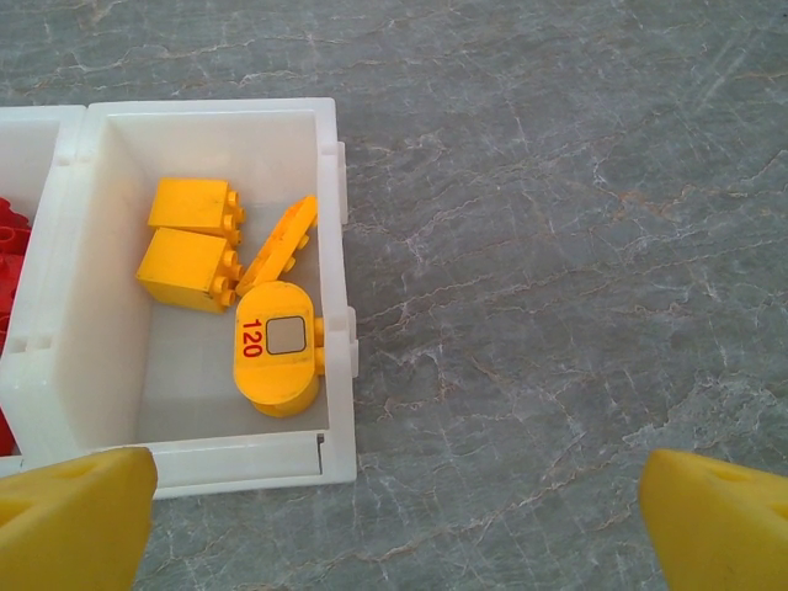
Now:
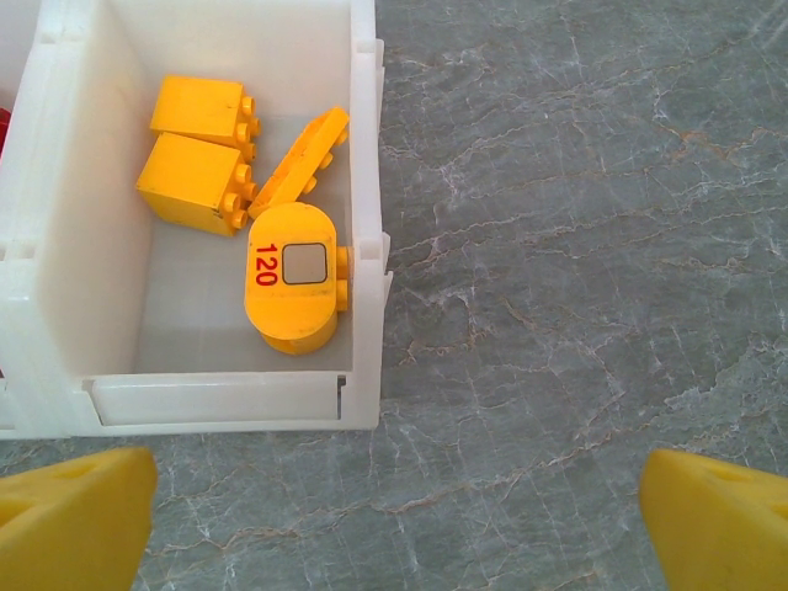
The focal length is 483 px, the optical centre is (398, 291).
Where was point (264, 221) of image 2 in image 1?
[248, 299]
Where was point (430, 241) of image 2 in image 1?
[400, 306]
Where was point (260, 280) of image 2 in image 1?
[247, 352]
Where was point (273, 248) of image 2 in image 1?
[258, 323]
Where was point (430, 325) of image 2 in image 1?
[403, 382]
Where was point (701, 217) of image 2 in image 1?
[643, 268]
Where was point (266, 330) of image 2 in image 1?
[253, 397]
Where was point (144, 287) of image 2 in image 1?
[144, 364]
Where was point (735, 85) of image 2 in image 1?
[663, 150]
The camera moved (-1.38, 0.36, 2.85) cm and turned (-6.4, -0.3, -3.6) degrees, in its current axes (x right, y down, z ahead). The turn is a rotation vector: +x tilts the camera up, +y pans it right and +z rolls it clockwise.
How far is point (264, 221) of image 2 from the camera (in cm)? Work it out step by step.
In image 1: (248, 299)
Lens distortion: small
With the camera's turn undone = (248, 299) rotated by (6.4, 0.3, 3.6) degrees = (251, 236)
Shift in y = 236 − 221 = 15 px
Pixels from centre = 236 − 291 = -55 px
Depth = (focal length × move down − pixels from centre × move ahead) / shift = (483 × 0.36 − (-55) × 2.85) / 15 = (173.88 − (-156.75)) / 15 = 330.63 / 15 = 22.0 cm
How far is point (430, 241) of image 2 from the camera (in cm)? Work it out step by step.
In image 1: (400, 306)
Lens distortion: small
With the camera's turn undone = (400, 306) rotated by (6.4, 0.3, 3.6) degrees = (403, 252)
Shift in x = 403 − 430 = -27 px
Pixels from centre = 403 − 398 = 5 px
Depth = (focal length × move right − pixels from centre × move ahead) / shift = (483 × (-1.38) − 5 × 2.85) / (-27) = (-666.54 − 14.25) / (-27) = -680.79 / (-27) = 25.2 cm
